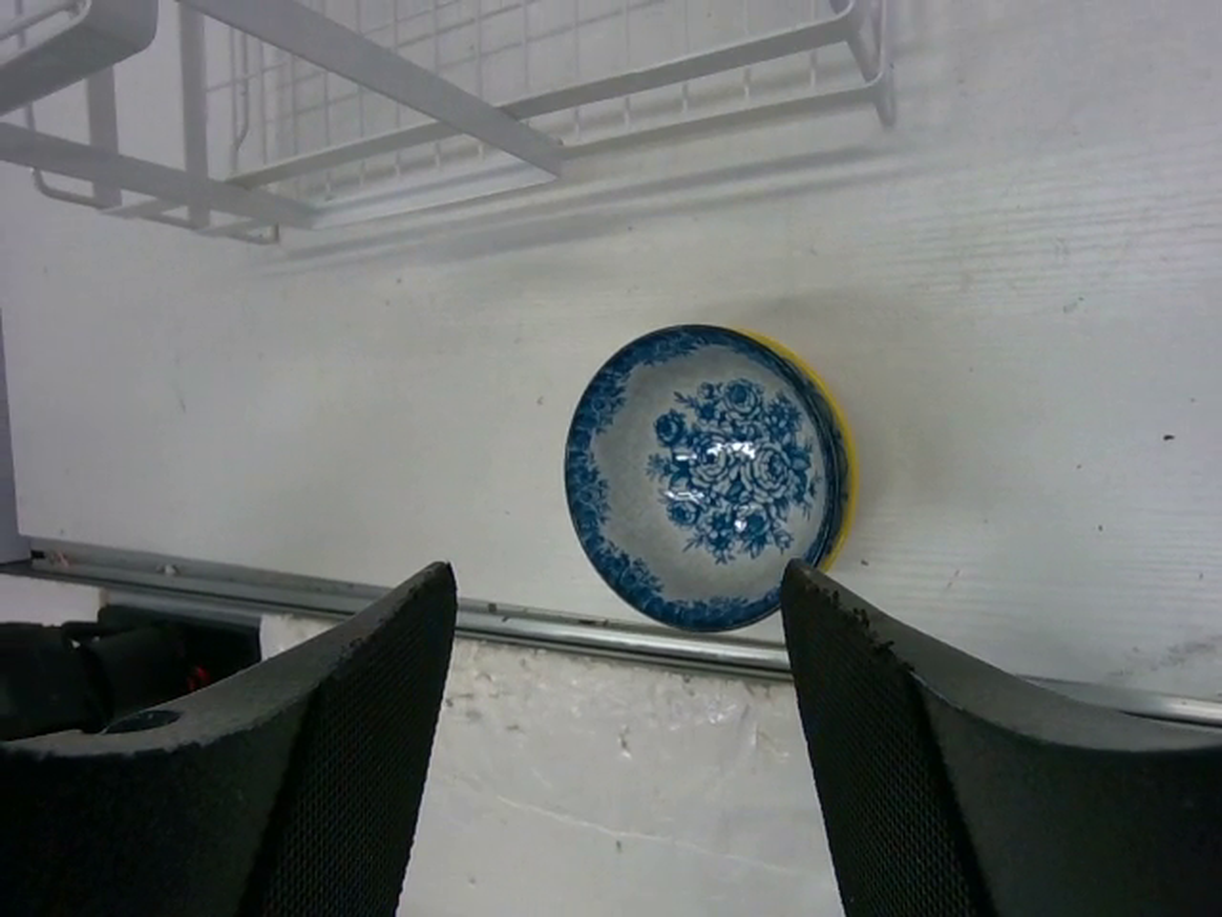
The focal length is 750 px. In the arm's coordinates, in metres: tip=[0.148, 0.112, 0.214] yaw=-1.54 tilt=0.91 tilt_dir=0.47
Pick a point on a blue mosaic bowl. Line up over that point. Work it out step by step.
Blue mosaic bowl: at (707, 457)
Where the gripper would land: (824, 488)
Offset right in the picture ≈ -0.055 m
Offset up in the picture ≈ 0.010 m
Picture right, in the arm's axes = (cos(yaw), sin(yaw)) = (cos(-1.54), sin(-1.54)) = (0.031, -1.000)
Picture up, in the arm's axes = (-sin(yaw), cos(yaw)) = (1.000, 0.031)
Move = offset right × picture right + offset up × picture up = -0.055 × (0.031, -1.000) + 0.010 × (1.000, 0.031) = (0.008, 0.055) m
New position = tip + move = (0.148, 0.112) + (0.008, 0.055) = (0.156, 0.167) m
Length of the move = √(0.008² + 0.055²) = 0.056 m
Already lined up (within 0.02 m)? 0.056 ≥ 0.02, so no
